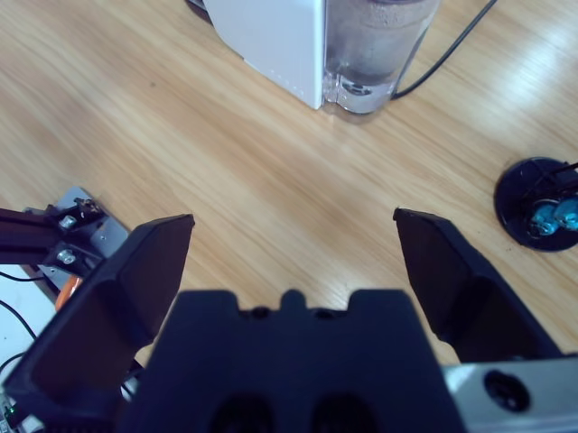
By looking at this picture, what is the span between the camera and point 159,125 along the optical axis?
0.358 metres

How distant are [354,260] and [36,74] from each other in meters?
0.539

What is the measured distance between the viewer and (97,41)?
1.262ft

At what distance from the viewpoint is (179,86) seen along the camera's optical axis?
36.4 centimetres

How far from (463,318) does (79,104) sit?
503mm

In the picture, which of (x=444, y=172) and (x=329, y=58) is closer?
(x=329, y=58)

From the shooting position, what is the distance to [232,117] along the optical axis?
0.351m

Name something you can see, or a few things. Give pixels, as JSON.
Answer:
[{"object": "black cable", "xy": [450, 52]}]

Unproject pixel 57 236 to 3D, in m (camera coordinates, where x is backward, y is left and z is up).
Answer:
(-0.296, 0.266, -0.009)

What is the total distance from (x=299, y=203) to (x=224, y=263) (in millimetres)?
118

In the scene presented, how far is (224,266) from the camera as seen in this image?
12.84 inches

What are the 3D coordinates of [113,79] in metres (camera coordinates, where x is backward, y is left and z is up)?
(-0.373, 0.257, 0.211)

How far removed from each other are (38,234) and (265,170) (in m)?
0.253

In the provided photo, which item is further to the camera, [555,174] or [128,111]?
[128,111]

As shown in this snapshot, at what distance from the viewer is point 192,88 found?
14.23 inches

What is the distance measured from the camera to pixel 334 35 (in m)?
0.224

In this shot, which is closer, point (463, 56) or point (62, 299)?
point (62, 299)

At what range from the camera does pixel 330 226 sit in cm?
32.3
